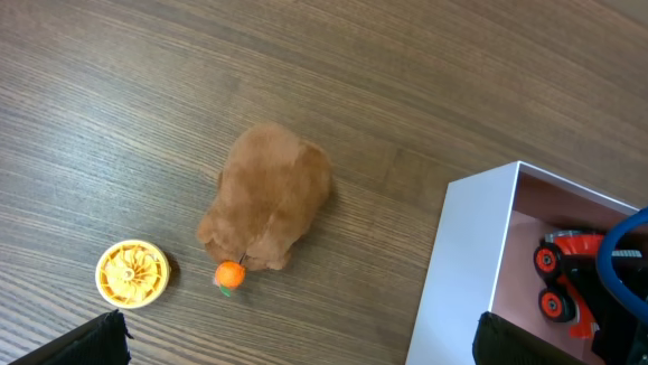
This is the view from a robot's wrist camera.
Robot, is the brown plush bear under 0.08 m from your finger tips? Reply YES or NO.
NO
